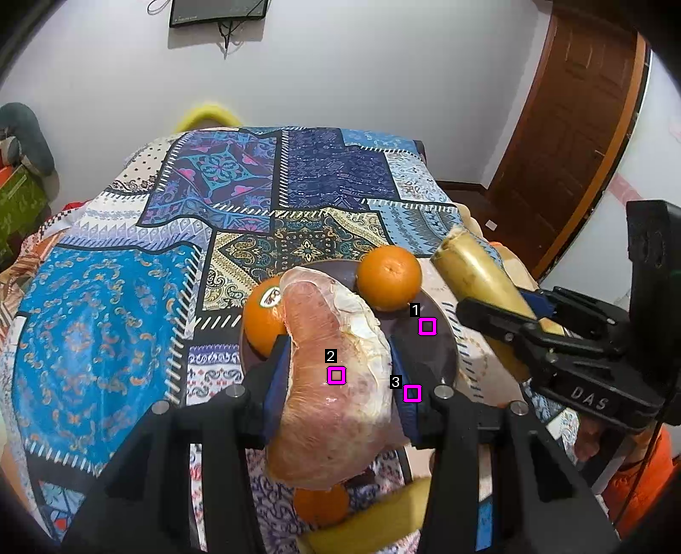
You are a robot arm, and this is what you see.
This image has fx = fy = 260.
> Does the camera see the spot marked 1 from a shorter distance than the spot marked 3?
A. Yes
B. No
B.
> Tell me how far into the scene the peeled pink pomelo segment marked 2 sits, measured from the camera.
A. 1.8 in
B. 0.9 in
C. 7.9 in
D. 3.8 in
D.
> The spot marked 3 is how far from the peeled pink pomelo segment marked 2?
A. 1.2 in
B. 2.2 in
A.
